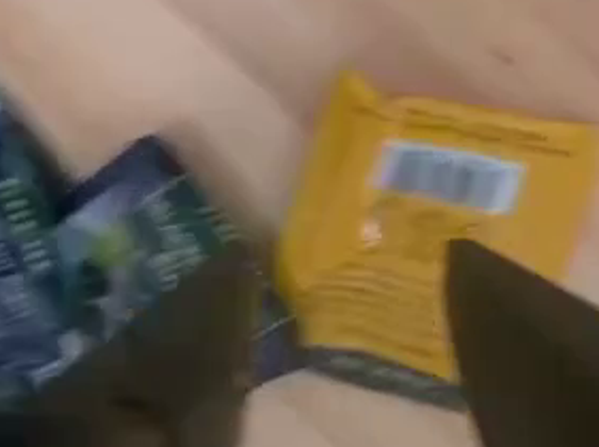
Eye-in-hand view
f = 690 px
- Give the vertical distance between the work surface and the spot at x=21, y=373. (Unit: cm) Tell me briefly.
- Its height is 1.8cm.
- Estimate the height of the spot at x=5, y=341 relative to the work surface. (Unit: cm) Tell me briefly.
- Its height is 2.0cm.
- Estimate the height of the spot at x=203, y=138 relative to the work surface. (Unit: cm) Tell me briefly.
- It's 0.0cm up.
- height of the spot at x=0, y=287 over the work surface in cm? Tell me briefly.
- Its height is 1.8cm.
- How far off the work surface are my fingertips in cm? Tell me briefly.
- The tips are 5.4cm up.
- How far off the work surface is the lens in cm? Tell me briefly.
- It's 15.6cm up.
